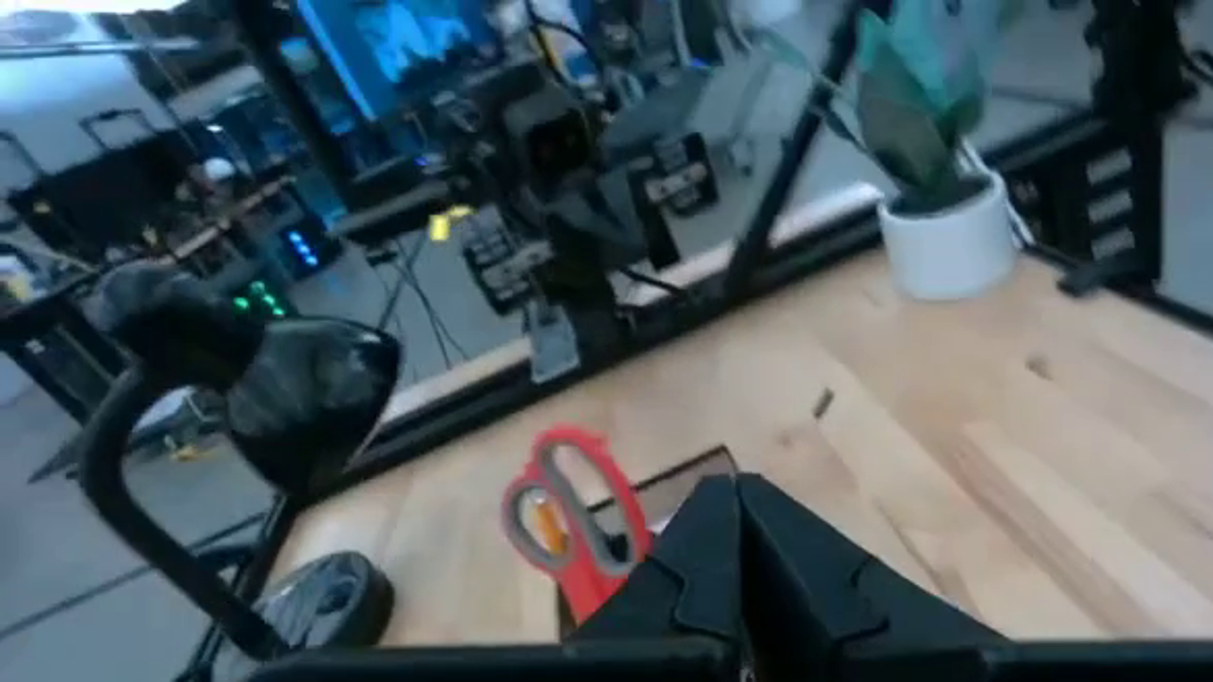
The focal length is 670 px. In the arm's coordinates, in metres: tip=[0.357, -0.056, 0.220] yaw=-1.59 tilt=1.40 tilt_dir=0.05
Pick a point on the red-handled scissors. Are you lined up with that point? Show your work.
Red-handled scissors: pixel (585, 567)
Where the gripper would land, going straight down: below the image
Error right in the image ≈ -0.090 m
Error up in the image ≈ 0.111 m
Image right, in the arm's axes = (cos(yaw), sin(yaw)) = (cos(-1.59), sin(-1.59)) = (-0.019, -1.000)
Image up, in the arm's axes = (-sin(yaw), cos(yaw)) = (1.000, -0.019)
Move = error right × image right + error up × image up = -0.090 × (-0.019, -1.000) + 0.111 × (1.000, -0.019) = (0.113, 0.088) m
New position = tip + move = (0.357, -0.056) + (0.113, 0.088) = (0.470, 0.032) m
Length of the move = √(0.113² + 0.088²) = 0.143 m
Lined up (within 0.02 m)? 0.143 ≥ 0.02, so no
